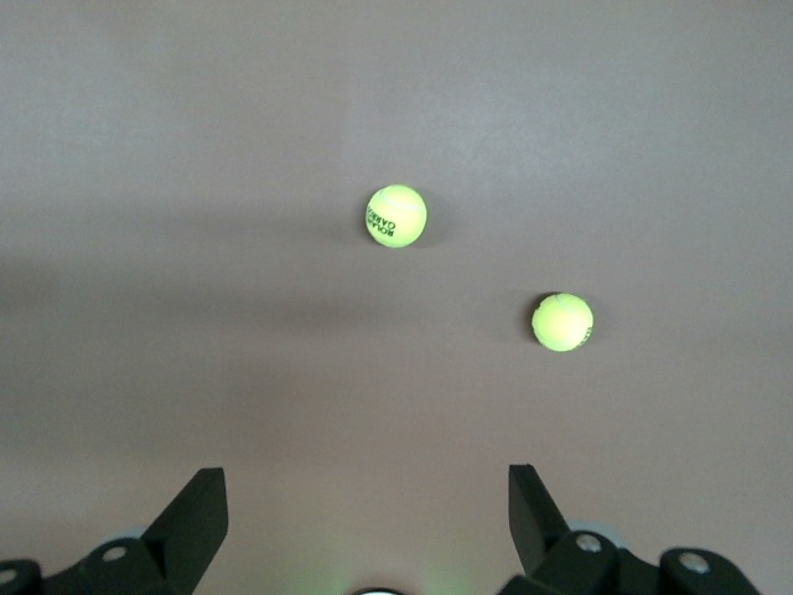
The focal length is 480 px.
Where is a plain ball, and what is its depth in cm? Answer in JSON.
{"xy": [564, 320], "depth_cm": 53.9}
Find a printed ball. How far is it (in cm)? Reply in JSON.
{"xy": [397, 217], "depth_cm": 51.1}
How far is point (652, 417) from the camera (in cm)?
62.7
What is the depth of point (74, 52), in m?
0.536
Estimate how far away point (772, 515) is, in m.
0.658
